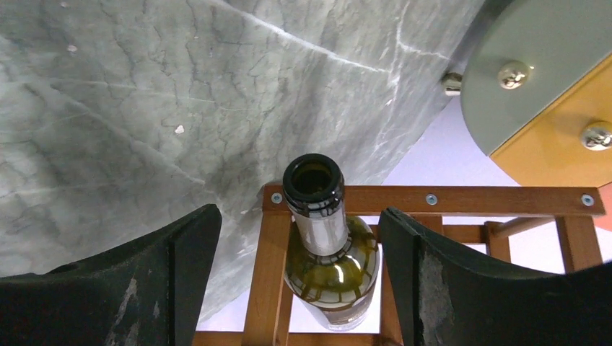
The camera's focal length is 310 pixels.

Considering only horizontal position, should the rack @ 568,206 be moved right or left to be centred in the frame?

left

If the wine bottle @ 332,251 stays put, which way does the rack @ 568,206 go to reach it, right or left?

left

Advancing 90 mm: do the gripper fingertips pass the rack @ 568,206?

yes

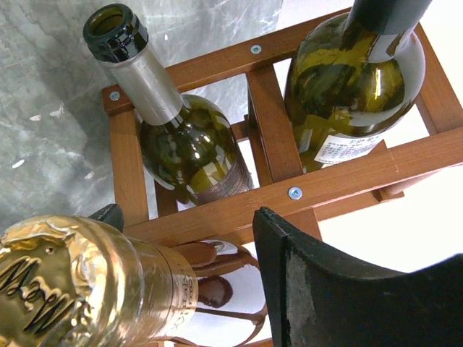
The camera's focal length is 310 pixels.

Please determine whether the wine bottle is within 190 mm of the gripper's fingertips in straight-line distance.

yes

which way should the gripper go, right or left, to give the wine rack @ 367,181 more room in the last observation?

left

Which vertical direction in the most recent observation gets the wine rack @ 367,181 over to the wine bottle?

up

